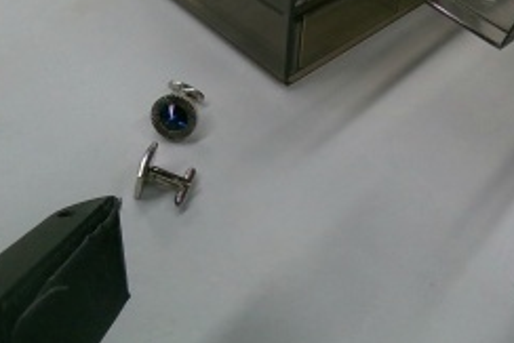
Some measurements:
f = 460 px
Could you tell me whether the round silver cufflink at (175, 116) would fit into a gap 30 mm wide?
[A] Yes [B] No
A
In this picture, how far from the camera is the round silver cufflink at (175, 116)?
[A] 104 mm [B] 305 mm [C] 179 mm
C
